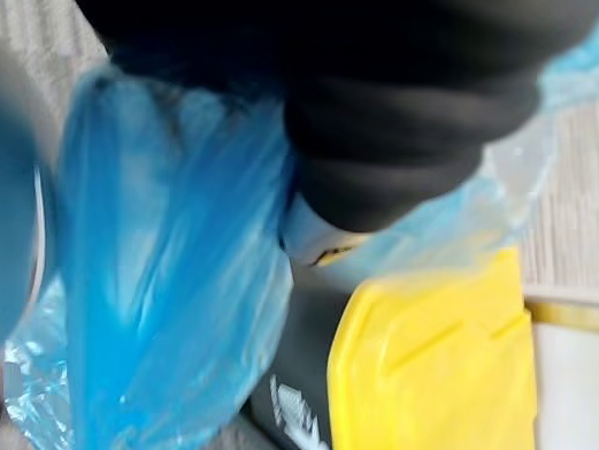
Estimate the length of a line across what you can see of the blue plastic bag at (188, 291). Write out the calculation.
Actual span ≈ 8.7 cm
Edge pixels: (61, 257), (284, 317)
Apparent span = √((284 - 61)² + (317 - 257)²) = 231 px
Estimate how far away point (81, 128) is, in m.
0.103
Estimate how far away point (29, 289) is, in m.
0.136
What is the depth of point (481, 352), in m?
0.353
